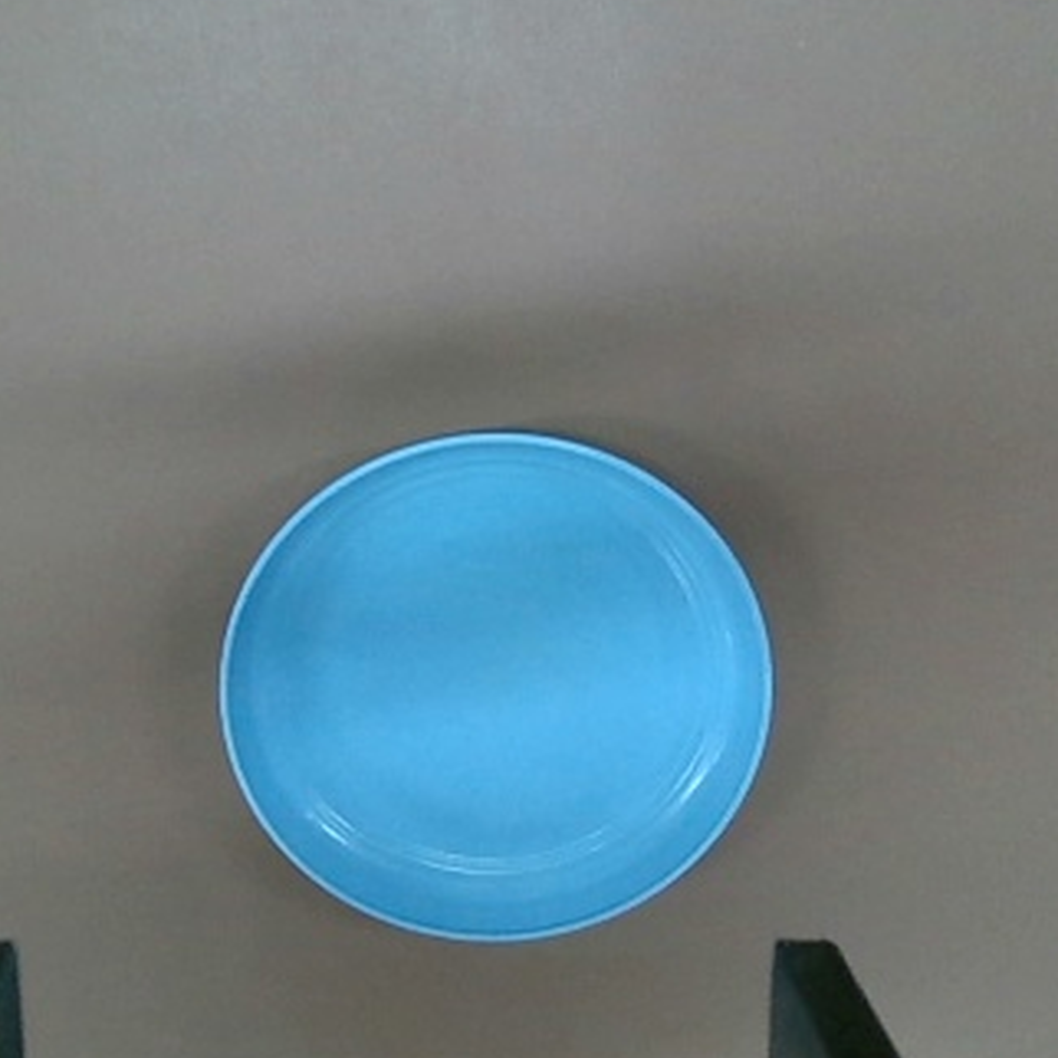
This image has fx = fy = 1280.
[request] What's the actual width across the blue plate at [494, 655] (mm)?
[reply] My estimate is 197 millimeters.
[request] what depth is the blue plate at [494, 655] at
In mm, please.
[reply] 471 millimeters from the camera.
